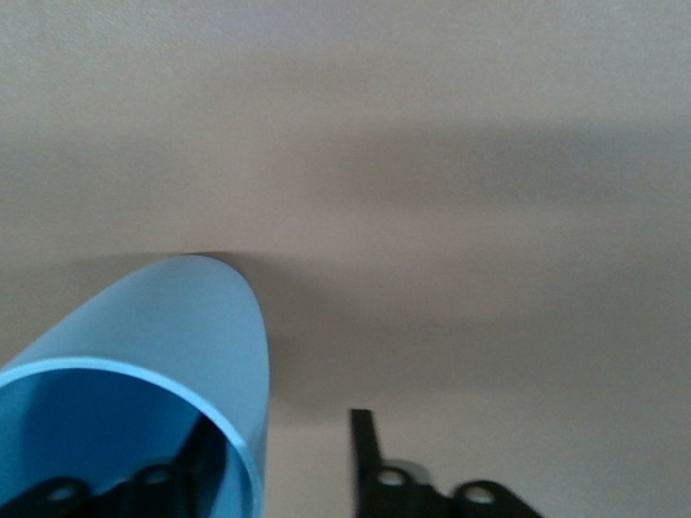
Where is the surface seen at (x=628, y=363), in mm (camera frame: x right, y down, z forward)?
(135, 50, 244)

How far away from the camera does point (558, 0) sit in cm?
18.7

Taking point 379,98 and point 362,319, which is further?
point 362,319

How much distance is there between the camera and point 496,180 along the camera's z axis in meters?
0.209

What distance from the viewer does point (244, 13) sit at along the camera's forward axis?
0.596ft

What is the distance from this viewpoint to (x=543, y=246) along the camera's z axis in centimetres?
22.0

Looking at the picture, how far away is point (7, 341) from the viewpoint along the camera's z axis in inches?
8.72

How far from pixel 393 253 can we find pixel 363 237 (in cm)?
1.5

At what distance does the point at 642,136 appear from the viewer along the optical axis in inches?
8.13

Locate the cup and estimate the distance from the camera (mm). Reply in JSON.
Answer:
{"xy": [185, 331], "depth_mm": 136}

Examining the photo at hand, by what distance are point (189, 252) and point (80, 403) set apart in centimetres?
7.2

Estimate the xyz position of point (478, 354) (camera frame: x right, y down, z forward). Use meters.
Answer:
(0.062, 0.045, 0.237)

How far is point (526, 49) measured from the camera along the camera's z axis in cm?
19.2

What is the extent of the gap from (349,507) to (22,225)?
0.210 m

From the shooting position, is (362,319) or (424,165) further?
(362,319)

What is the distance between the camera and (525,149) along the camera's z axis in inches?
8.09

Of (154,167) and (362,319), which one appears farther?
(362,319)

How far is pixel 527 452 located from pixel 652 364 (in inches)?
2.92
